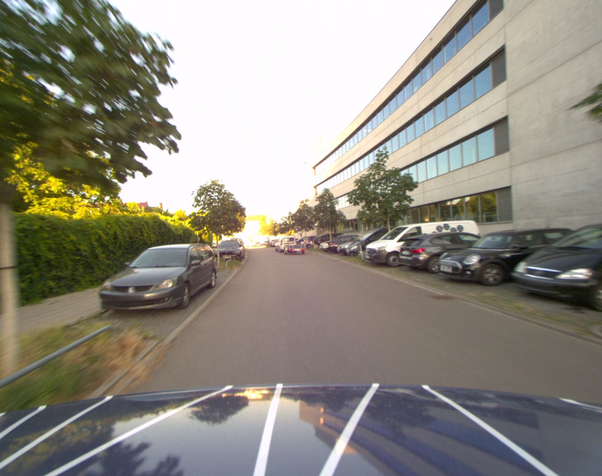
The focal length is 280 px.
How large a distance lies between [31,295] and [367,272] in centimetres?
1171

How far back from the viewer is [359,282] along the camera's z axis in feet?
33.8

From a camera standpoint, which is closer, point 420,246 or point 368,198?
point 420,246

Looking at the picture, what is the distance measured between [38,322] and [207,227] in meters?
9.51

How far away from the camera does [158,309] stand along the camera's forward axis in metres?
5.46

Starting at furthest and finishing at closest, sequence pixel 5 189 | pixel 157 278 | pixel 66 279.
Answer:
pixel 66 279 → pixel 157 278 → pixel 5 189

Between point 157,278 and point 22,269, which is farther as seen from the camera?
point 22,269

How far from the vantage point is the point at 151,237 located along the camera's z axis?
1331cm

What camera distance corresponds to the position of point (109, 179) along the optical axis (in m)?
2.80

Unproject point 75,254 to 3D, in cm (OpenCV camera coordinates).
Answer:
(-707, 51, 838)

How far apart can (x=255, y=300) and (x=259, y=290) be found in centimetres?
137

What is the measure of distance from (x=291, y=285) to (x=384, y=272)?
4.46 meters

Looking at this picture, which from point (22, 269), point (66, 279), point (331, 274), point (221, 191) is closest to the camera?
point (22, 269)

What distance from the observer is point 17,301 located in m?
6.56

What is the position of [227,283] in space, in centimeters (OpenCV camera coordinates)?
(-278, 171, 1052)

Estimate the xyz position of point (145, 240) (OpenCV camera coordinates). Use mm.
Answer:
(-7231, 127, 12636)

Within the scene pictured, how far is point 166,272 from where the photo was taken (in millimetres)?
6465

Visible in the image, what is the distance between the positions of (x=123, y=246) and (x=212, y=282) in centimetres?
505

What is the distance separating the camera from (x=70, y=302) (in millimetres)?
7464

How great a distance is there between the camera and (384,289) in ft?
29.6

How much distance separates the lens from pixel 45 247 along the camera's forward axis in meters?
7.16

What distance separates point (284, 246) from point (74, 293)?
19.2 m

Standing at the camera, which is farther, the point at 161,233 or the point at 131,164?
the point at 161,233
